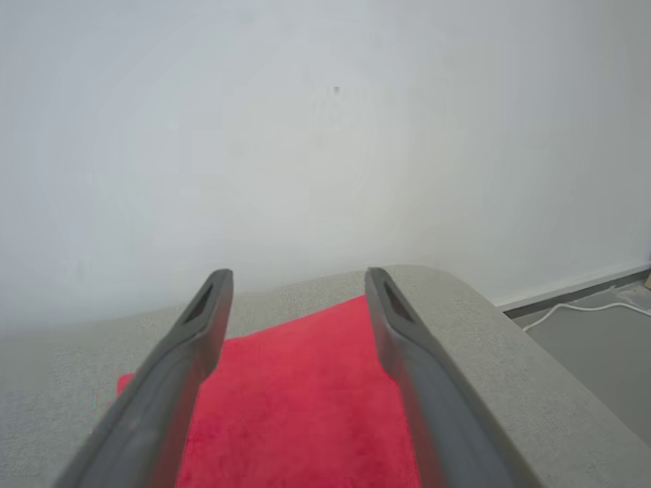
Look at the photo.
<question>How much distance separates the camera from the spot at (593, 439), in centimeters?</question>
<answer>24.1 centimeters</answer>
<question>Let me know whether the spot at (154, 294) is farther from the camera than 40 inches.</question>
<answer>No</answer>
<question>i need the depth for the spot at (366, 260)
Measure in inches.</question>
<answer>21.5 inches</answer>
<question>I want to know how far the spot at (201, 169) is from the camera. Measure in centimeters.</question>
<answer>40.6 centimeters</answer>
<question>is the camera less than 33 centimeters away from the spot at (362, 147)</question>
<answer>No</answer>
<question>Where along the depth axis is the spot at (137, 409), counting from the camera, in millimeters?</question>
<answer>61 millimeters</answer>
